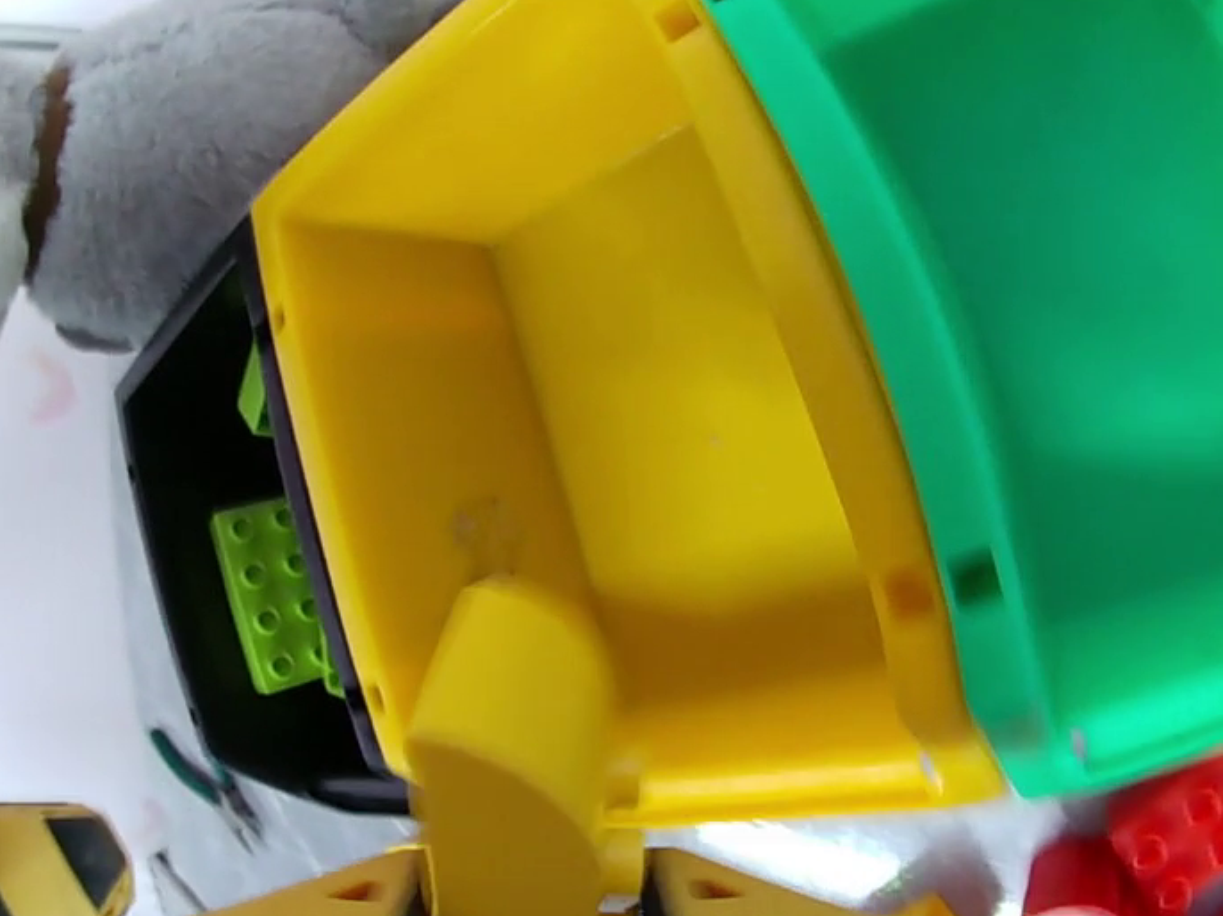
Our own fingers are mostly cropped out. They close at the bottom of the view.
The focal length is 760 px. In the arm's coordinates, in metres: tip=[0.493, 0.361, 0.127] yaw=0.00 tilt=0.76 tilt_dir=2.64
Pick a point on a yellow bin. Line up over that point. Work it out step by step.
Yellow bin: at (687, 458)
Where the gripper would land: (548, 879)
Offset right in the picture ≈ -0.039 m, ignoring height (the point only appears right of the landing spot because of the viewpoint)
Offset up in the picture ≈ 0.047 m
Picture right, in the arm's axes = (cos(yaw), sin(yaw)) = (cos(0.00), sin(0.00)) = (1.000, 0.000)
Picture up, in the arm's axes = (-sin(yaw), cos(yaw)) = (0.000, 1.000)
Move = offset right × picture right + offset up × picture up = -0.039 × (1.000, 0.000) + 0.047 × (0.000, 1.000) = (-0.039, 0.047) m
New position = tip + move = (0.493, 0.361) + (-0.039, 0.047) = (0.454, 0.408) m
Distance to move = √((-0.039)² + 0.047²) = 0.061 m
Lined up already (within 0.02 m)? 0.061 ≥ 0.02, so no
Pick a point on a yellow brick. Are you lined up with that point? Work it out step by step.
Yellow brick: at (510, 760)
Where the gripper would land: (548, 879)
Offset right in the picture ≈ 0.007 m, ignoring height (the point only appears left of the landing spot because of the viewpoint)
Offset up in the picture ≈ 0.027 m
Picture right, in the arm's axes = (cos(yaw), sin(yaw)) = (cos(0.00), sin(0.00)) = (1.000, 0.000)
Picture up, in the arm's axes = (-sin(yaw), cos(yaw)) = (0.000, 1.000)
Move = offset right × picture right + offset up × picture up = 0.007 × (1.000, 0.000) + 0.027 × (0.000, 1.000) = (0.007, 0.027) m
New position = tip + move = (0.493, 0.361) + (0.007, 0.027) = (0.500, 0.388) m
Distance to move = √(0.007² + 0.027²) = 0.028 m
Lined up (within 0.02 m)? 0.028 ≥ 0.02, so no
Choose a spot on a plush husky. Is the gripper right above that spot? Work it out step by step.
Plush husky: at (154, 155)
Where the gripper would land: (548, 879)
Offset right in the picture ≈ -0.159 m
Offset up in the picture ≈ 0.140 m
Picture right, in the arm's axes = (cos(yaw), sin(yaw)) = (cos(0.00), sin(0.00)) = (1.000, 0.000)
Picture up, in the arm's axes = (-sin(yaw), cos(yaw)) = (0.000, 1.000)
Move = offset right × picture right + offset up × picture up = -0.159 × (1.000, 0.000) + 0.140 × (0.000, 1.000) = (-0.159, 0.140) m
New position = tip + move = (0.493, 0.361) + (-0.159, 0.140) = (0.334, 0.501) m
Distance to move = √((-0.159)² + 0.140²) = 0.212 m
Lined up (within 0.02 m)? 0.212 ≥ 0.02, so no
